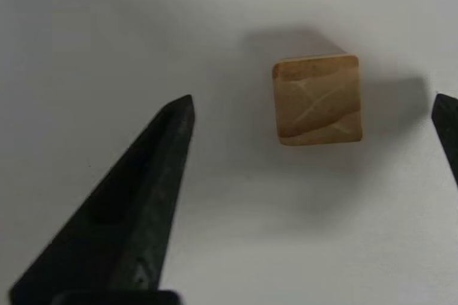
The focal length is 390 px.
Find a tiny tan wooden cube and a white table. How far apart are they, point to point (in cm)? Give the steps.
Tiny tan wooden cube: at (317, 99), depth ≈ 11.2 cm
White table: at (48, 18), depth ≈ 14.0 cm
Offset in the image plane ≈ 10.0 cm
Depth offset = 14.0 - 11.2 = 2.8 cm
Distance = √(offset in the image plane² + depth offset²) = √(10.0² + 2.8²) = 10.4 cm
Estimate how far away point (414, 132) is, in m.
0.139
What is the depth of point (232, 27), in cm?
13.7
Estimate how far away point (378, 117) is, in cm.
13.9
